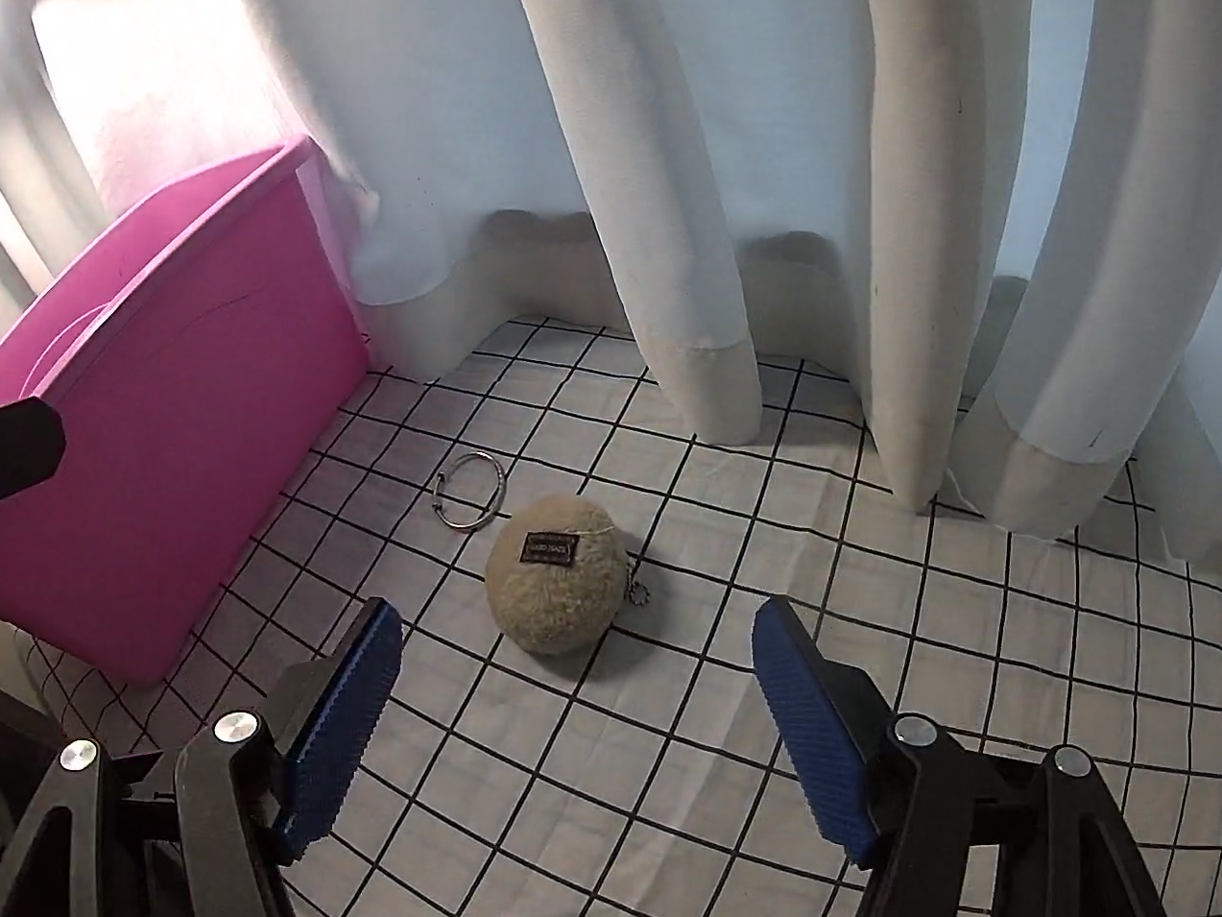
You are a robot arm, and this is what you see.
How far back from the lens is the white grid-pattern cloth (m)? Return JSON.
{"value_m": 0.194}
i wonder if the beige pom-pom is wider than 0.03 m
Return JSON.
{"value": true}
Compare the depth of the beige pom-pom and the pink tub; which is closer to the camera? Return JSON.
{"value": "beige pom-pom"}
